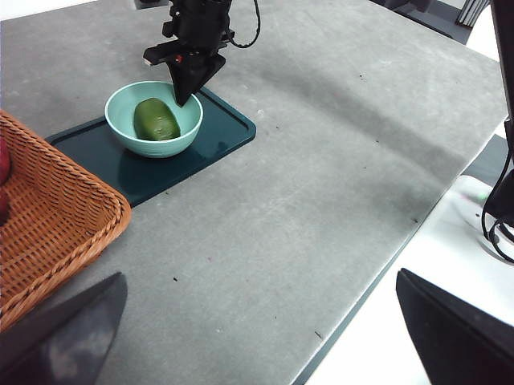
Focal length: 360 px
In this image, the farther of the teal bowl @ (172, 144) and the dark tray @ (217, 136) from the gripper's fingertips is the dark tray.
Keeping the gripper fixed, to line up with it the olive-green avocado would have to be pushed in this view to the right.
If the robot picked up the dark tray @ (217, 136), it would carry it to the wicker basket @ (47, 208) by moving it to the left in the frame.
